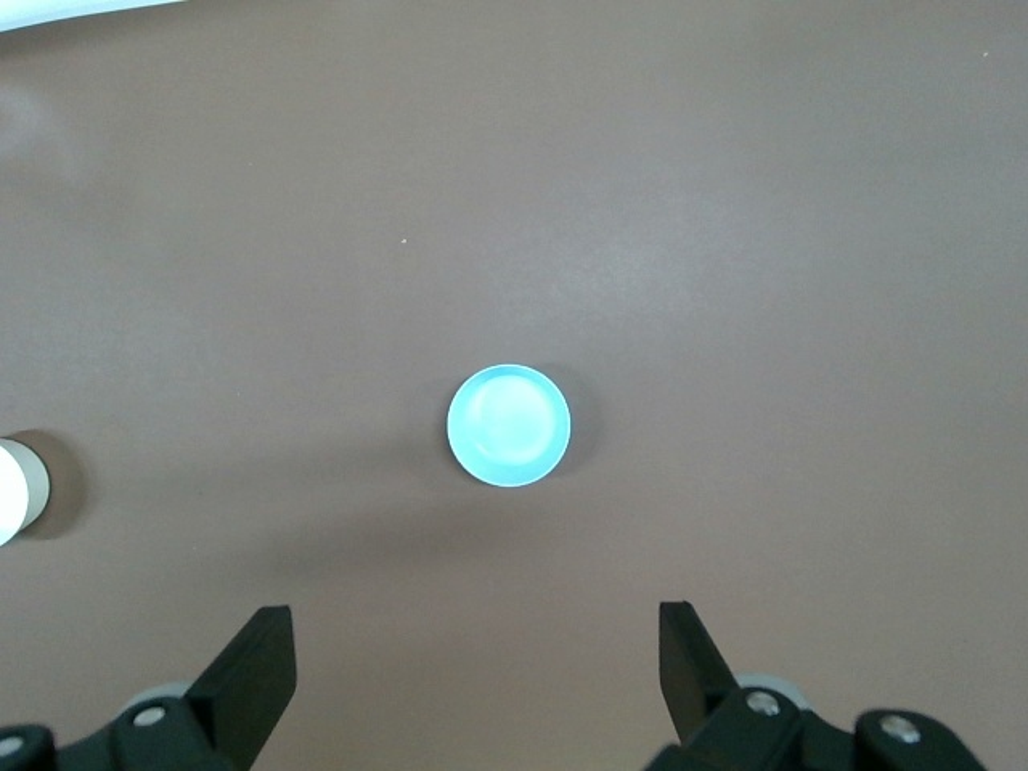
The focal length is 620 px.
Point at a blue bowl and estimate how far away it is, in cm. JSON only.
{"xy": [506, 423], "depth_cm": 64.4}
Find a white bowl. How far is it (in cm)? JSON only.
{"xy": [15, 490], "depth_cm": 61.4}
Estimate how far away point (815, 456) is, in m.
0.644
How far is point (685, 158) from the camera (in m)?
0.624
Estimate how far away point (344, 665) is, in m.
0.674
